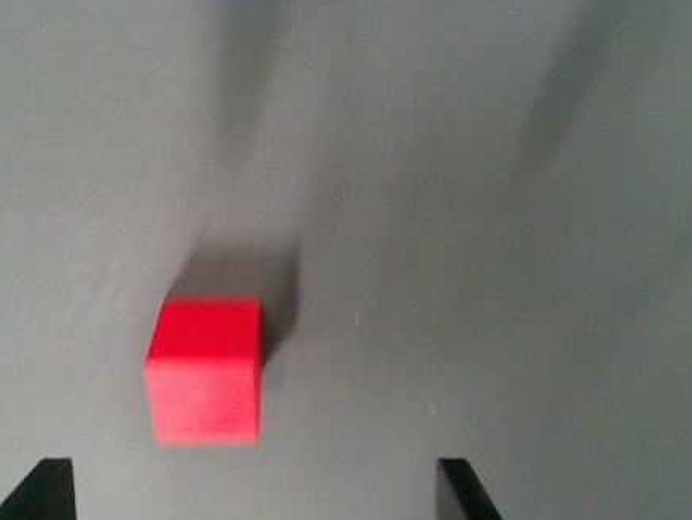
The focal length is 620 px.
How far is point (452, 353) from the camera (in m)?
0.23
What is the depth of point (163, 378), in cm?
19.3
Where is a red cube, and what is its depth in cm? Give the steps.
Position in the image: (203, 364)
Endpoints: (202, 299), (202, 444)
Size in the image = 444 - 299 = 145 px
True size ≈ 4.9 cm
Depth = focal length · true size / size in the image = 620 · 4.9 / 145 = 21.0 cm
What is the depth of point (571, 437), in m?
0.25
